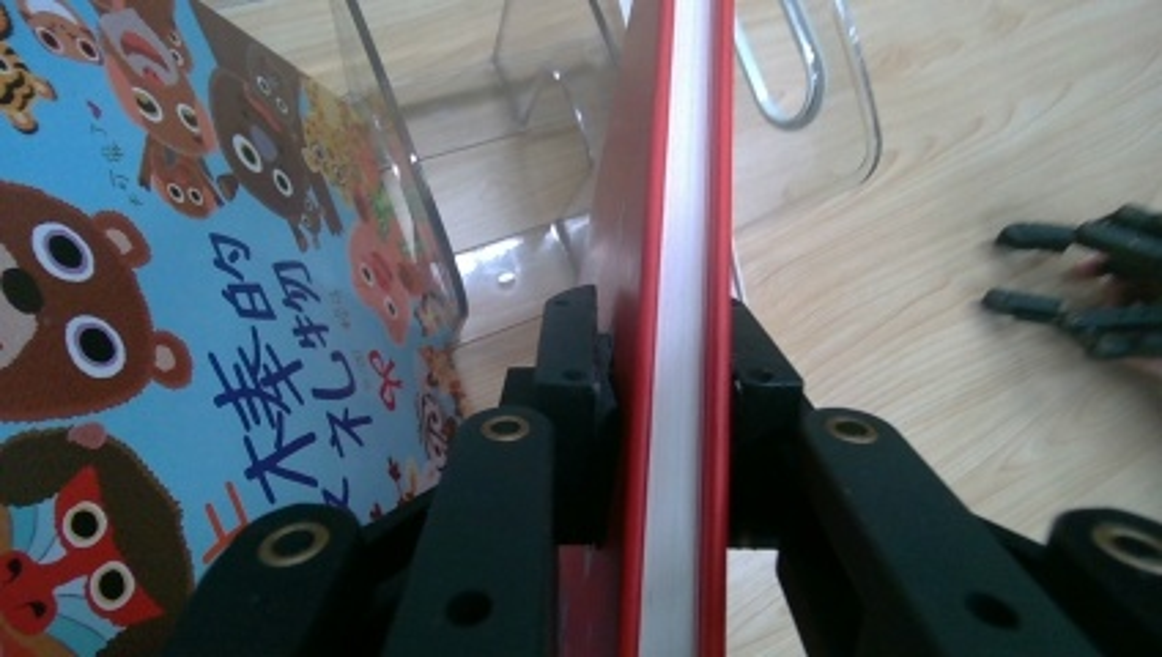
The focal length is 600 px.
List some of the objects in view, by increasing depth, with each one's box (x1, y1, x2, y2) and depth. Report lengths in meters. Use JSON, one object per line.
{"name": "blue children's picture book", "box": [0, 0, 466, 657], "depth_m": 0.149}
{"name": "clear acrylic book stand", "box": [214, 0, 880, 342], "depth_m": 0.329}

